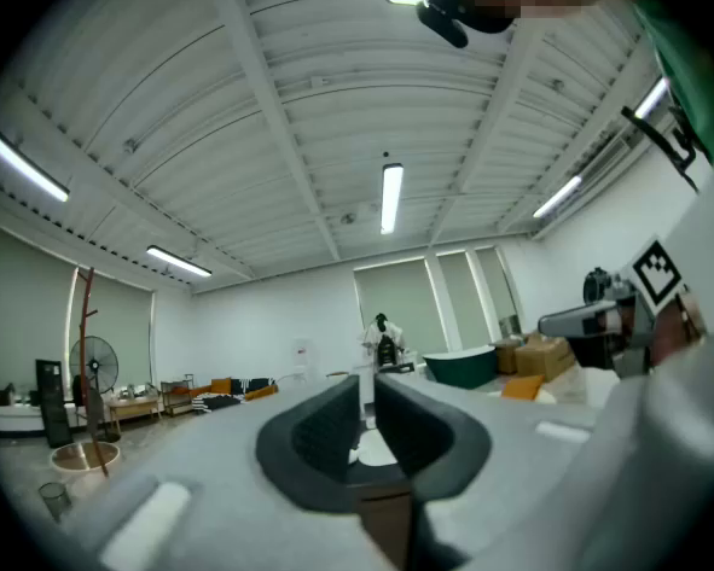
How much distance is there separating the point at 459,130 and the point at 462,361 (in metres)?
2.893

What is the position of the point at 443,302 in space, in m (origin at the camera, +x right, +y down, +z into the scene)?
(1.645, 0.321, 3.248)

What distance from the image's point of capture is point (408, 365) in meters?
2.551

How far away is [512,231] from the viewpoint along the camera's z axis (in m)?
3.249

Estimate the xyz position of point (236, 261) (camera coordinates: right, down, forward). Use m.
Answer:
(-2.193, -0.440, 2.956)

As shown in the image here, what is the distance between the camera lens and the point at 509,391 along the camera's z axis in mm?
1240

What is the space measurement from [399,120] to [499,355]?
3.442m

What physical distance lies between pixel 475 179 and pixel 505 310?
9.085 feet

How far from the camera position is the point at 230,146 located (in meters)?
1.167

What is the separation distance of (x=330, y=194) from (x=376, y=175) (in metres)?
0.587

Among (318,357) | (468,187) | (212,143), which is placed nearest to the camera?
(212,143)

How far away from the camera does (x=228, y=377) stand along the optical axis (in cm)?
302.9

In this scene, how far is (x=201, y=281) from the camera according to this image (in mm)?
3422

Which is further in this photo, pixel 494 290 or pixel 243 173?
pixel 494 290

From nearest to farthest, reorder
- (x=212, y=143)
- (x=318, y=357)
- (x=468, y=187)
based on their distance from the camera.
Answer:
(x=212, y=143) → (x=468, y=187) → (x=318, y=357)

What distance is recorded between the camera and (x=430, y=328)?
322.3 centimetres

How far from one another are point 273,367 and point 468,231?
467.9 centimetres

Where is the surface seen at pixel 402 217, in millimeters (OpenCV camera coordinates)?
(733, -1087, 2774)

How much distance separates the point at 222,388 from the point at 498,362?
4.966 metres

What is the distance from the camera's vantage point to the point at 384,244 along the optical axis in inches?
133.50

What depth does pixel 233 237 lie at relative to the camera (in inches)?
92.54

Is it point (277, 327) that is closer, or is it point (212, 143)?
point (212, 143)
